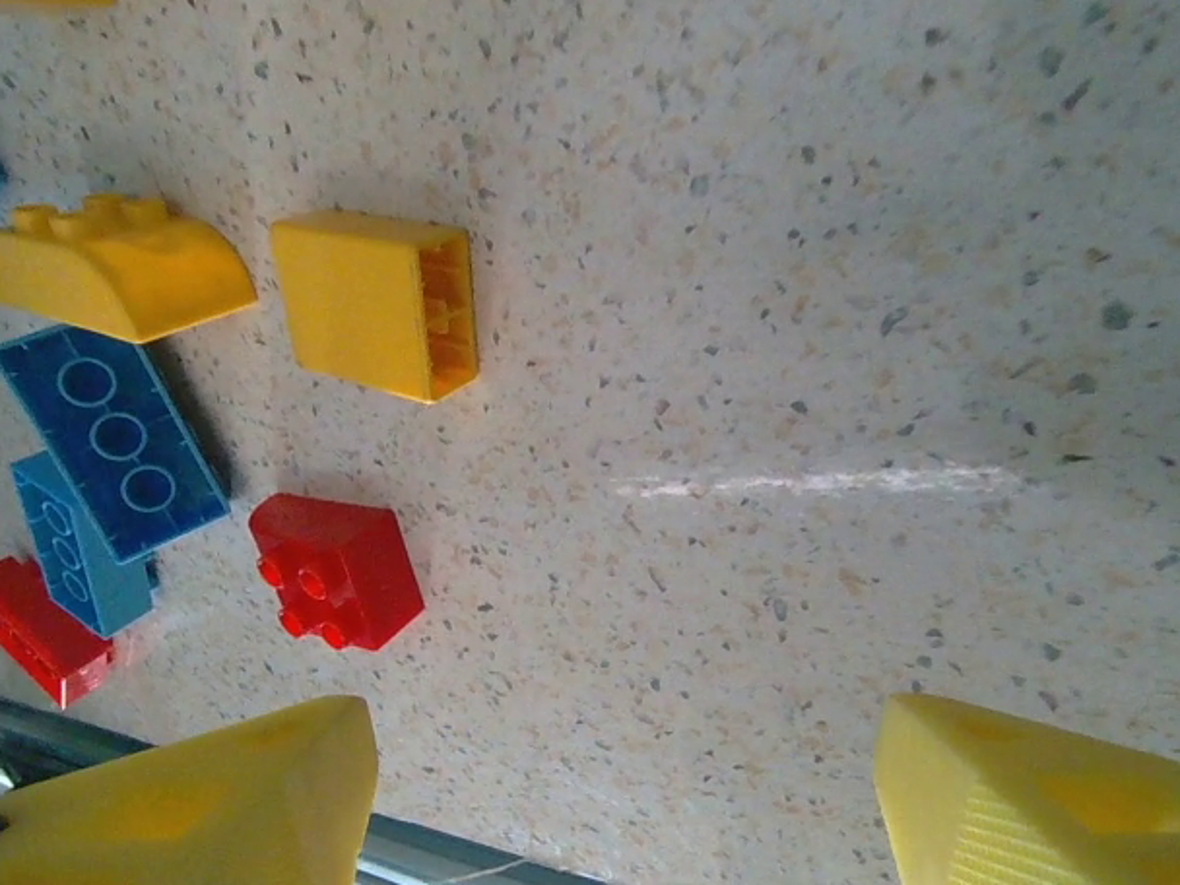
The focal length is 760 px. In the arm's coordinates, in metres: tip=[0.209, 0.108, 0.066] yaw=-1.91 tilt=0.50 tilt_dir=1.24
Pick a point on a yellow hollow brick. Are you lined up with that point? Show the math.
Yellow hollow brick: at (377, 303)
Spot straight below the gripper: (775, 509)
Error right in the image: about -0.075 m
Error up in the image: about 0.035 m
Image right, in the arm's axes = (cos(yaw), sin(yaw)) = (cos(-1.91), sin(-1.91)) = (-0.333, -0.943)
Image up, in the arm's axes = (-sin(yaw), cos(yaw)) = (0.943, -0.333)
Move = error right * image right + error up * image up = -0.075 * (-0.333, -0.943) + 0.035 * (0.943, -0.333) = (0.058, 0.059) m
Goal = tip + move = (0.209, 0.108) + (0.058, 0.059) = (0.267, 0.167) m
Distance to move = sqrt(0.058^2 + 0.059^2) = 0.083 m
Lined up (within 0.02 m)? 0.083 >= 0.02, so no
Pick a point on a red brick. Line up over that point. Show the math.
Red brick: at (338, 569)
Spot straight below the gripper: (775, 509)
Error right in the image: about -0.101 m
Error up in the image: about -0.035 m
Image right, in the arm's axes = (cos(yaw), sin(yaw)) = (cos(-1.91), sin(-1.91)) = (-0.333, -0.943)
Image up, in the arm's axes = (-sin(yaw), cos(yaw)) = (0.943, -0.333)
Move = error right * image right + error up * image up = -0.101 * (-0.333, -0.943) + (-0.035) * (0.943, -0.333) = (0.001, 0.107) m
Goal = tip + move = (0.209, 0.108) + (0.001, 0.107) = (0.210, 0.215) m
Distance to move = sqrt(0.001^2 + 0.107^2) = 0.107 m
Lined up to begin with (within 0.02 m)? 0.107 >= 0.02, so no
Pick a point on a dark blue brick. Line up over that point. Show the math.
Dark blue brick: at (115, 443)
Spot straight below the gripper: (775, 509)
Error right in the image: about -0.176 m
Error up in the image: about -0.014 m (as if seen from straight overhead; perspective puts the point's pixel above the landing spot)
Image right, in the arm's axes = (cos(yaw), sin(yaw)) = (cos(-1.91), sin(-1.91)) = (-0.333, -0.943)
Image up, in the arm's axes = (-sin(yaw), cos(yaw)) = (0.943, -0.333)
Move = error right * image right + error up * image up = -0.176 * (-0.333, -0.943) + (-0.014) * (0.943, -0.333) = (0.045, 0.171) m
Goal = tip + move = (0.209, 0.108) + (0.045, 0.171) = (0.254, 0.279) m
Distance to move = sqrt(0.045^2 + 0.171^2) = 0.177 m
Lined up to begin with (within 0.02 m)? 0.177 >= 0.02, so no
